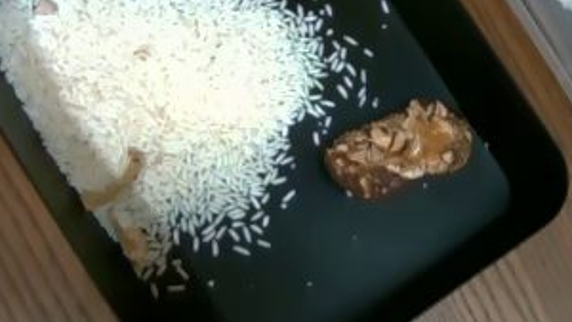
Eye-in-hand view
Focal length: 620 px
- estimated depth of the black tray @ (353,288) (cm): 27.4
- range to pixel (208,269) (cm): 27.3
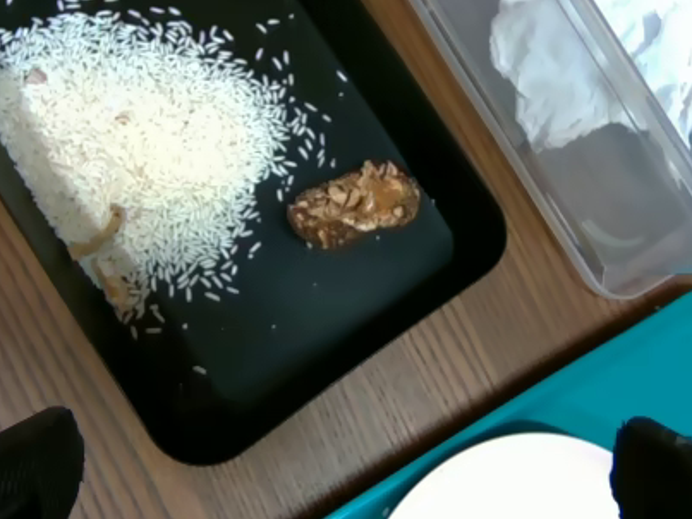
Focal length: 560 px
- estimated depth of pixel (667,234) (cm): 25.1
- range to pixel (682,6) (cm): 32.2
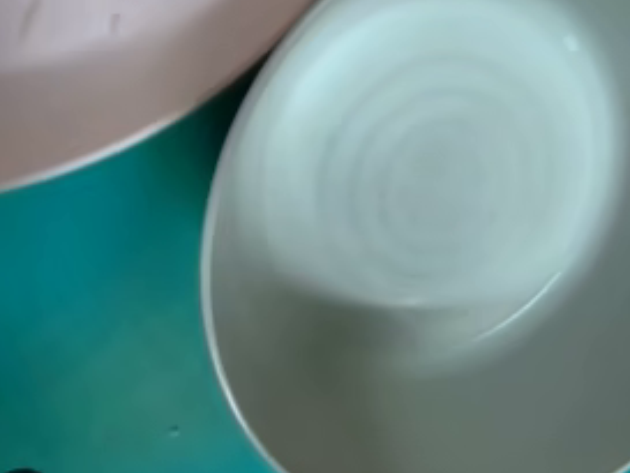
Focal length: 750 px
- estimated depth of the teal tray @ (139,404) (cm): 17.6
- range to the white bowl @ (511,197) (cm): 17.4
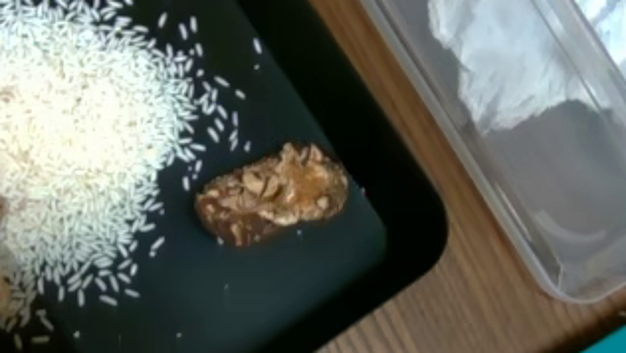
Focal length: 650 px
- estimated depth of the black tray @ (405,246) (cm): 29.3
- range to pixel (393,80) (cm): 32.6
